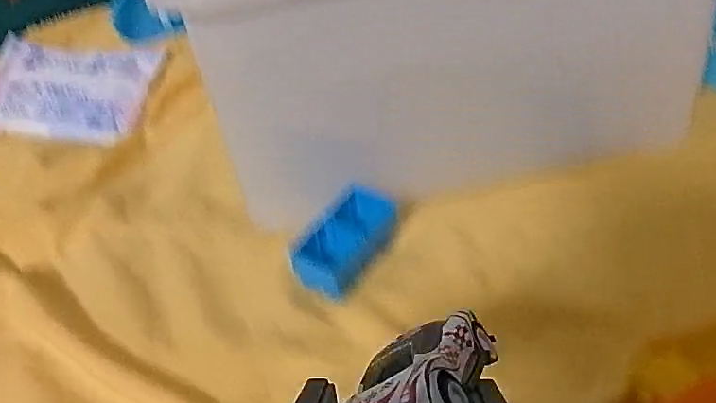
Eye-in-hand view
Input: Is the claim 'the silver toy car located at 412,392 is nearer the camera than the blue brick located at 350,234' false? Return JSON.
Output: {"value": "no"}
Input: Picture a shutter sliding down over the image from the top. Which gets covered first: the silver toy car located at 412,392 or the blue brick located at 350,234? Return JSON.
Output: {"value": "the blue brick"}
